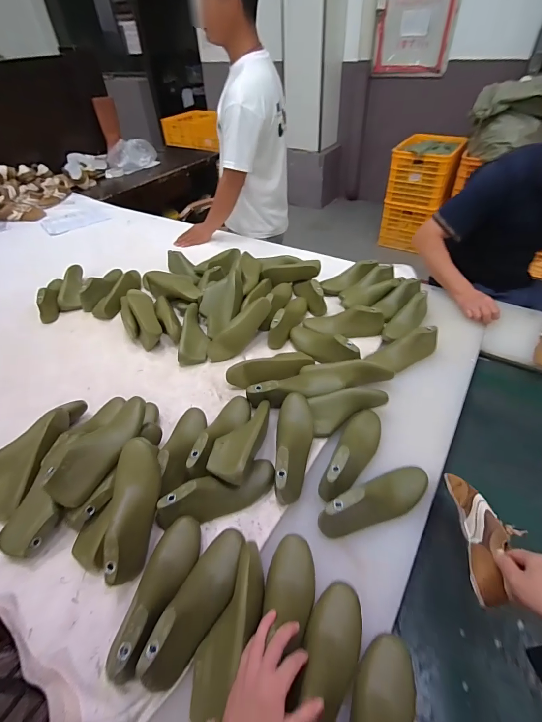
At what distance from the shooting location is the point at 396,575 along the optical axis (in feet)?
1.994

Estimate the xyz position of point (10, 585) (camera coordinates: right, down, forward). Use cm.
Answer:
(-44.2, 38.1, 59.6)

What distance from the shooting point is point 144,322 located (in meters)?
1.005

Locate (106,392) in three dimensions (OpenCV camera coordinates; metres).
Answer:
(-0.428, 0.081, 0.917)

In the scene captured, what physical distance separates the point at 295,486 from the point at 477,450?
468 millimetres

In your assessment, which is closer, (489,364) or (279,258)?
(489,364)

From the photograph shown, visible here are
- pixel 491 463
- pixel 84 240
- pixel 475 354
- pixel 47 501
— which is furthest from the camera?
pixel 84 240

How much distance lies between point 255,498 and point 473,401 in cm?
61.1

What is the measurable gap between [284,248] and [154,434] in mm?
970

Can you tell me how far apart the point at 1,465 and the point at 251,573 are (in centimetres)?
55.0

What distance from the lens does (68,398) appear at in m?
0.897

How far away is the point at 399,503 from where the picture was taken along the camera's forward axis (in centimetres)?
62.3

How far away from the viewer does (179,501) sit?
614 millimetres

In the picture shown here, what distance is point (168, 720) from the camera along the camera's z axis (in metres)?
0.472

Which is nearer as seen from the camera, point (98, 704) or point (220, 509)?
point (98, 704)

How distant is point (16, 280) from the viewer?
132.7 cm

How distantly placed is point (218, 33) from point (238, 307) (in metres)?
0.987

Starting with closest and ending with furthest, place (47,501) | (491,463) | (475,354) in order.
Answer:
(47,501) → (491,463) → (475,354)

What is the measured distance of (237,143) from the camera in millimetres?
1255

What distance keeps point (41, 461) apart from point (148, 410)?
8.91 inches

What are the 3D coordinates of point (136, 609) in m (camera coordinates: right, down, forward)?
(-0.188, 0.349, 0.493)

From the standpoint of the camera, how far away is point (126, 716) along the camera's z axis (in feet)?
1.517

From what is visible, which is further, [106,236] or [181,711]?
[106,236]
